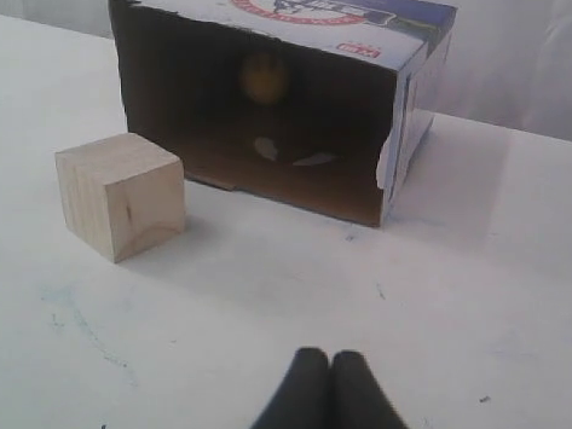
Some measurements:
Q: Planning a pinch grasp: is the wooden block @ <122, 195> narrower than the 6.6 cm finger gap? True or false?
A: False
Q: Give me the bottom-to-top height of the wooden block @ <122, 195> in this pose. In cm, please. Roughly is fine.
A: It's 6 cm tall.
